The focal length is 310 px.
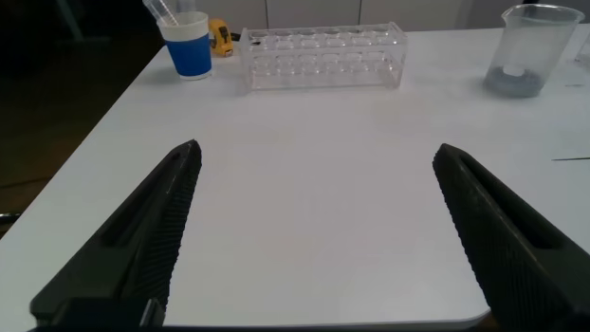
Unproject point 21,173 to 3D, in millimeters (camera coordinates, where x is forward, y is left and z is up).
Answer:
(1475, 1356, -35)

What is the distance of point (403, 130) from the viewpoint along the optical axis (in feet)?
1.265

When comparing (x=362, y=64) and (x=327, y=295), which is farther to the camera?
(x=362, y=64)

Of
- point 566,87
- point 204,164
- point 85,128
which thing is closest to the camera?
point 204,164

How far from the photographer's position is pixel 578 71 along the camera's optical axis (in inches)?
19.26

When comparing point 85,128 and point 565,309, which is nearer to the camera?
point 565,309

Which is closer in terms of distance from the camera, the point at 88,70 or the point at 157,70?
the point at 157,70

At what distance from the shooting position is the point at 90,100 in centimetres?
198.5

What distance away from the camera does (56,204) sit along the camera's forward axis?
30.8 cm

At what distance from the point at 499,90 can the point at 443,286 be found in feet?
1.122

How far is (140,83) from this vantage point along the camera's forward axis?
50.6 centimetres

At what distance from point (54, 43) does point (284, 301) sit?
350.8cm

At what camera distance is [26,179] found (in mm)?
1438

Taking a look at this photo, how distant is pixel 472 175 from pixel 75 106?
2383mm

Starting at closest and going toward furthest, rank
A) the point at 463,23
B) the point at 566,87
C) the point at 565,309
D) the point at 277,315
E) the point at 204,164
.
the point at 565,309
the point at 277,315
the point at 204,164
the point at 566,87
the point at 463,23

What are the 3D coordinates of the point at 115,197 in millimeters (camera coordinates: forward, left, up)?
(313, 187, -33)

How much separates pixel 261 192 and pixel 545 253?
258 mm

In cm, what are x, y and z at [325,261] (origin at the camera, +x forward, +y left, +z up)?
(25.2, -2.5, -7.8)

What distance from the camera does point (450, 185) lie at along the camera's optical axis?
107 millimetres

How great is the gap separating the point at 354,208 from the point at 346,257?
5.4 centimetres

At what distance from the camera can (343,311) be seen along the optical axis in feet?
0.727

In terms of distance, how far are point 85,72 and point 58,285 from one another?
2.817 metres

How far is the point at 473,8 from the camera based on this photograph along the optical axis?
109.0 cm
